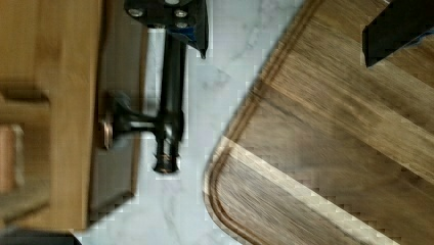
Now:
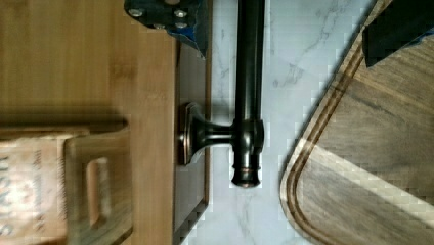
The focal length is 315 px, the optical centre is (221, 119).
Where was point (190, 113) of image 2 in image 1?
[113, 99]
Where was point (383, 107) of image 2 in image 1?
[294, 114]
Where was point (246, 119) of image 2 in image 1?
[169, 111]
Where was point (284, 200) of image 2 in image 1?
[205, 193]
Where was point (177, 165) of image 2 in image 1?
[98, 148]
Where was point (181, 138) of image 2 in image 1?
[102, 121]
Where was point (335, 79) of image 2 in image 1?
[255, 85]
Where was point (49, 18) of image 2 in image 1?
out of view
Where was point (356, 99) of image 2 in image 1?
[271, 105]
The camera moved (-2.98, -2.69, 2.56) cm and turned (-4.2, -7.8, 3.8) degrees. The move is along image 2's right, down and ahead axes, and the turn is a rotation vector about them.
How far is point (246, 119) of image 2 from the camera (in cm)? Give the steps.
Same point in image 1: (169, 111)
Lens distortion: small
Corrected for the turn = (169, 111) rotated by (4.2, 7.8, -3.8) degrees = (211, 90)
Parallax in x = 211 − 246 = -35 px
Pixels from centre = 211 − 221 = -10 px
Depth = (focal length × move right − pixels from centre × move ahead) / parallax = (315 × (-2.98) − (-10) × 2.56) / (-35) = (-938.7 − (-25.6)) / (-35) = -913.1 / (-35) = 26.1 cm
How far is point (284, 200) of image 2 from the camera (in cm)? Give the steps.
Same point in image 1: (205, 193)
Lens distortion: small
Corrected for the turn = (205, 193) rotated by (4.2, 7.8, -3.8) degrees = (252, 169)
Parallax in x = 252 − 284 = -32 px
Pixels from centre = 252 − 221 = 31 px
Depth = (focal length × move right − pixels from centre × move ahead) / parallax = (315 × (-2.98) − 31 × 2.56) / (-32) = (-938.7 − 79.36) / (-32) = -1018.06 / (-32) = 31.8 cm
